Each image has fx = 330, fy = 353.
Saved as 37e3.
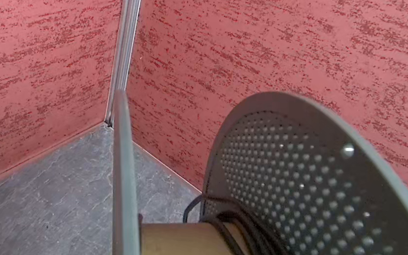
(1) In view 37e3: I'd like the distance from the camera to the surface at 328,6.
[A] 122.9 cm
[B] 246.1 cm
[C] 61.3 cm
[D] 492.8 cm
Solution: [C]
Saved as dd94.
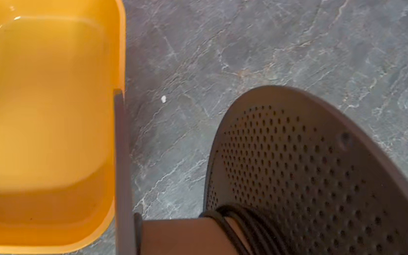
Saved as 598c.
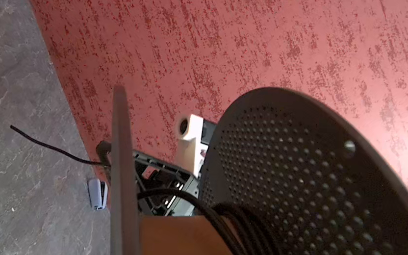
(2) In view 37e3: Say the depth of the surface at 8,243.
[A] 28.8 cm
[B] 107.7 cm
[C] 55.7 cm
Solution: [C]
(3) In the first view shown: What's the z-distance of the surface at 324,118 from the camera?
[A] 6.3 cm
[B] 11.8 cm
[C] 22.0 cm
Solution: [B]
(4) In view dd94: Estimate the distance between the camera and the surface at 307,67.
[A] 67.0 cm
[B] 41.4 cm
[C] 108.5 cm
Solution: [B]
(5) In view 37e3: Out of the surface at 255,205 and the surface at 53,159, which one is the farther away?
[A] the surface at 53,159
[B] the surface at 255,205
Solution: [A]
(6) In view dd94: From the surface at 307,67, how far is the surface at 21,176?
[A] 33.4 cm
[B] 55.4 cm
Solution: [A]
